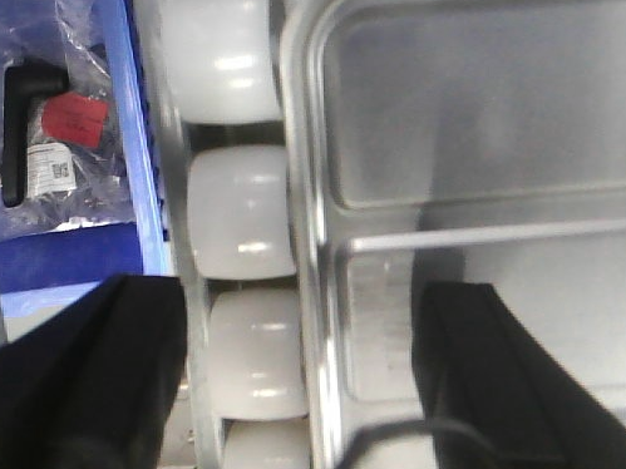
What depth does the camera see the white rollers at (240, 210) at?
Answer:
The camera is 123 mm from the white rollers at (240, 210).
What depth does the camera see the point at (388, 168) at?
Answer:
The camera is 117 mm from the point at (388, 168).
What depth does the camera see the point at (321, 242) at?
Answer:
The camera is 121 mm from the point at (321, 242).
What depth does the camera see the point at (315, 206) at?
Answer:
The camera is 119 mm from the point at (315, 206).
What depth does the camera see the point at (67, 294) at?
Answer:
The camera is 548 mm from the point at (67, 294).
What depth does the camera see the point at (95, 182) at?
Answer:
The camera is 598 mm from the point at (95, 182).
